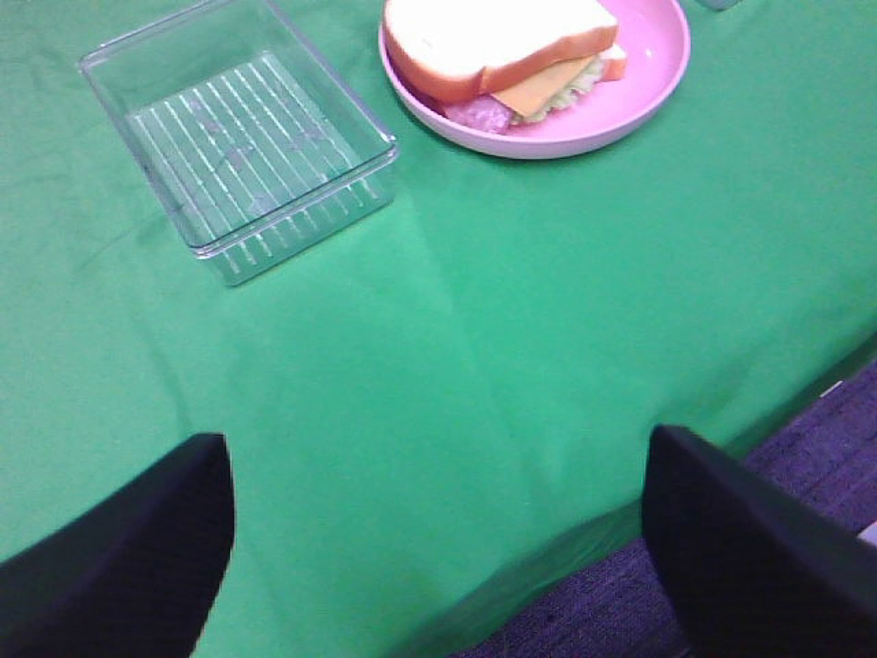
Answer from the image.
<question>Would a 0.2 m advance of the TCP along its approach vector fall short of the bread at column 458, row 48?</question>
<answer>yes</answer>
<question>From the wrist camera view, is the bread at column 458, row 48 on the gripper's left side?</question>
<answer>no</answer>
